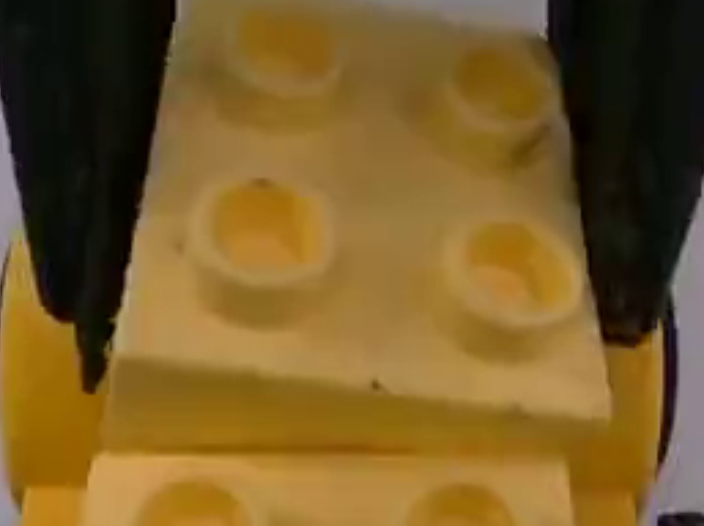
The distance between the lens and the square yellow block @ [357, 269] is 7 centimeters.
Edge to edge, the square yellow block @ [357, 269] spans 3 centimeters.
